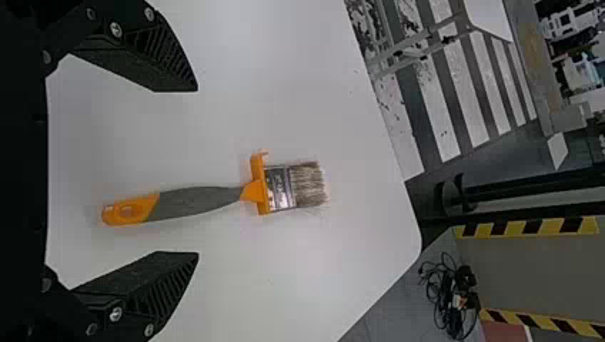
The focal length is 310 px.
Guess how far the point at (283, 153) is from the lens. (in millimetres)
370 mm.
Guess how far the point at (385, 43) is from the lens. (in millimetres)
2115 mm.
Guess how far the point at (96, 211) is from the lens. (in millimetres)
235 mm.
Guess how far the point at (351, 166) is from the lens. (in millimetres)
449 mm.
Guess how far the point at (381, 207) is from the lens. (in millimetres)
475 mm.
Guess how far the point at (545, 134) is from the lens. (in millimetres)
5301 mm.
4000 mm — is the point at (414, 161) closer than that to the camera?
Yes.
I'm wondering how far the point at (96, 211) is from the point at (351, 166). (in millimetres)
313 mm.
